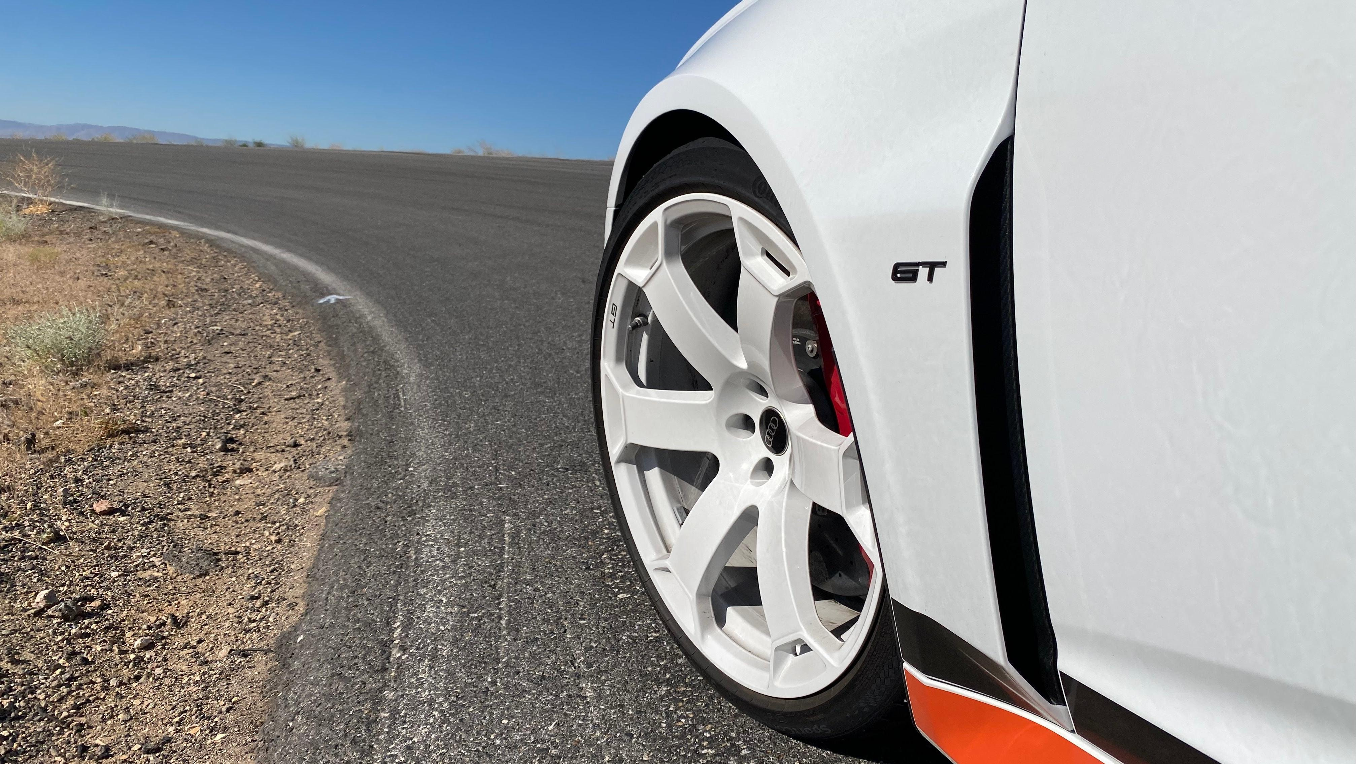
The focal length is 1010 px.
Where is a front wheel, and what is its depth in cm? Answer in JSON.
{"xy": [739, 452], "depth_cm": 127.4}
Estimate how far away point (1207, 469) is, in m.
0.662
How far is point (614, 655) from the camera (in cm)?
140.8
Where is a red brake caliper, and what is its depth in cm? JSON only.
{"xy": [834, 390], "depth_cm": 117.7}
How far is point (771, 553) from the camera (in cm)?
117.6
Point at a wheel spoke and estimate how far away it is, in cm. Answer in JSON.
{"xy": [788, 573], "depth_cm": 115.5}
